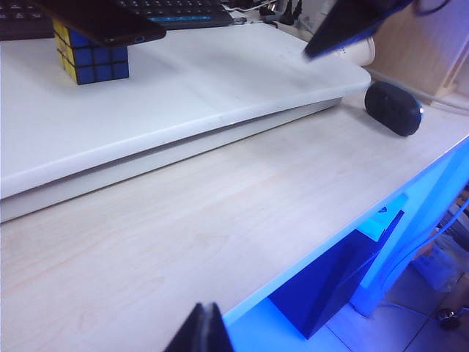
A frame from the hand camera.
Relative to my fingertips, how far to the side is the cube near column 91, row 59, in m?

0.149 m left

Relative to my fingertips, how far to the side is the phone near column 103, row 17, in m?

0.128 m left

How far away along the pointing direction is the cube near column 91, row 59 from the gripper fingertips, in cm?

29.8 cm

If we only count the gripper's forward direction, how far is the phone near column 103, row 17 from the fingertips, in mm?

295 mm

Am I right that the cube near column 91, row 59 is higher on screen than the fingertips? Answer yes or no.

Yes

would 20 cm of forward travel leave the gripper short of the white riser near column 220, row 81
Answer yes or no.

Yes

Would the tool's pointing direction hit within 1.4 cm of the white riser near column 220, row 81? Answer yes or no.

No

